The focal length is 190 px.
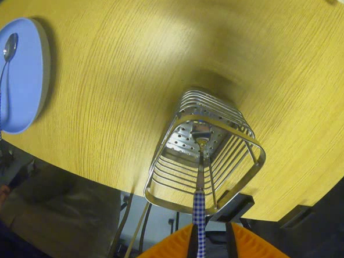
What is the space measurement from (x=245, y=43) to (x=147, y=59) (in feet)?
0.37

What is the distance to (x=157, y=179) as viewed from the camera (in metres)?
0.29

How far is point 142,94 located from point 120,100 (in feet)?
0.10

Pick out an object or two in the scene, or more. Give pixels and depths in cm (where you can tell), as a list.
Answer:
- fork (200, 207)
- wooden tabletop (186, 21): 18.0 cm
- blue plate (27, 75)
- wire cutlery holder (209, 152)

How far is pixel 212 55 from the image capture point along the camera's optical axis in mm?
196

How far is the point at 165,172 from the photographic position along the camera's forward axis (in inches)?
11.20

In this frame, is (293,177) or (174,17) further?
(293,177)

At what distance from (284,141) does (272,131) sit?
26 millimetres

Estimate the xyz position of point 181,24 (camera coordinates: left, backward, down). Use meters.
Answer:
(-0.004, -0.182, -0.133)

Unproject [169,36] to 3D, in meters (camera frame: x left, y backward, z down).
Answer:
(0.009, -0.191, -0.119)

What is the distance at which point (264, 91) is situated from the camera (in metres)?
0.21

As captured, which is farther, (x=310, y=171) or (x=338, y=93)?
(x=310, y=171)

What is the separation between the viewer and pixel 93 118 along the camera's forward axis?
0.25m

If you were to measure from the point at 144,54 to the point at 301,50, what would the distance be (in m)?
0.18

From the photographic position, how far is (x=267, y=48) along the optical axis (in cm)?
18.1

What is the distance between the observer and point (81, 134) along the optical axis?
0.26 m

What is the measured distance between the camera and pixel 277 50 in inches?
7.12
